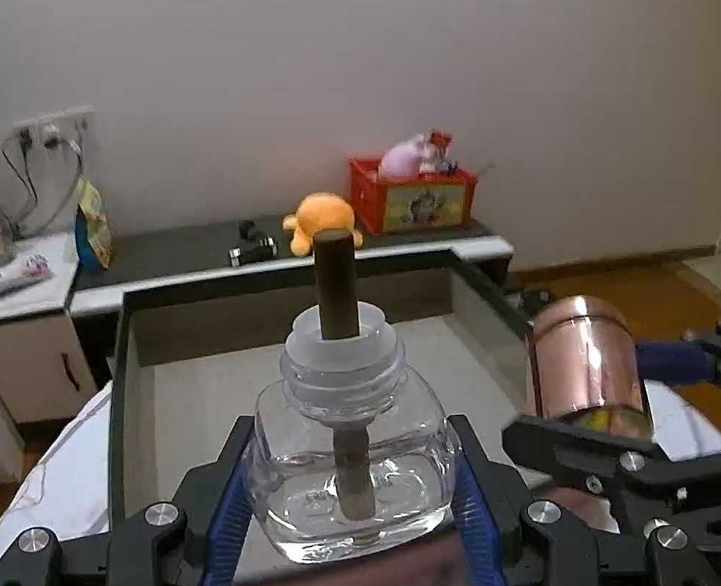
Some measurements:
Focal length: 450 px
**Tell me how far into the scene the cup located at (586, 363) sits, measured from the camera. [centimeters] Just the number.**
13.6

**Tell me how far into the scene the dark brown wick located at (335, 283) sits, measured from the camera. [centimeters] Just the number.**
8.5

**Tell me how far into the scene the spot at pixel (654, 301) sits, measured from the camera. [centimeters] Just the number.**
184.1

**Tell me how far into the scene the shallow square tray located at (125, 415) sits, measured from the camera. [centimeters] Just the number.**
22.4

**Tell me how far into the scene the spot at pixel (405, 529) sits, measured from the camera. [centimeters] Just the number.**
9.0

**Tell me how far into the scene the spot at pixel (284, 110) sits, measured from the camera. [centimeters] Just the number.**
116.0

